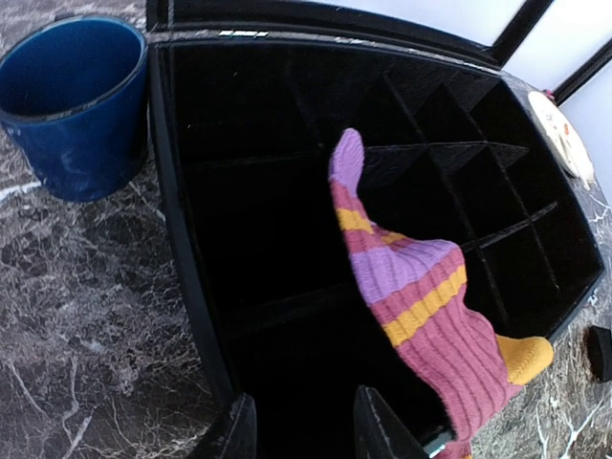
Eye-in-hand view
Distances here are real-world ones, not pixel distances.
| line length the point at [382, 106] to the point at [106, 143] | 0.198 metres |
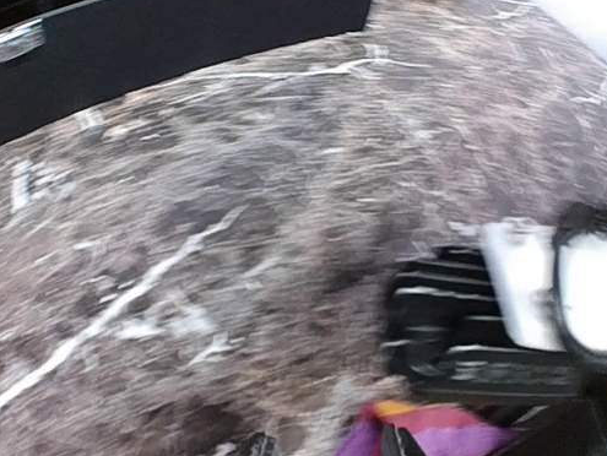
| line length the point at [239, 441] to the point at [523, 137] | 0.300 metres |
